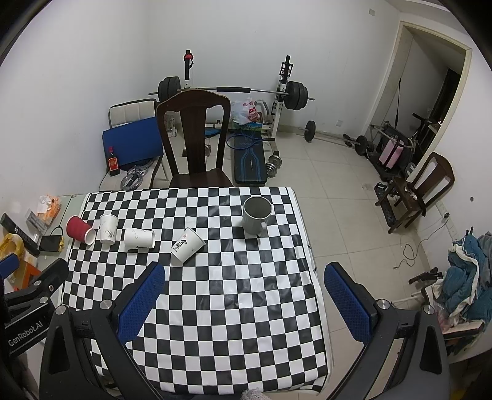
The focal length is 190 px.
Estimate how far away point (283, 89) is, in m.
1.696
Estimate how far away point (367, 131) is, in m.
2.379
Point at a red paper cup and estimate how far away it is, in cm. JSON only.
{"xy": [88, 234], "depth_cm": 48.1}
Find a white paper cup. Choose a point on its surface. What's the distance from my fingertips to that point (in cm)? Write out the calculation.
Where the fingertips would meet: pixel (247, 261), depth ≈ 12.9 cm
White paper cup: pixel (190, 242), depth ≈ 49.9 cm
Ahead = object depth - fingertip depth = 49.9 - 12.9 = 37.0 cm
Right of the fingertips ≈ -15.2 cm
Down from the fingertips ≈ 5.5 cm
Straight-line distance = √(ahead² + right² + down²) = √(37.0² + (-15.2)² + 5.5²) = 40.4 cm
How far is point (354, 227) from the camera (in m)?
1.586
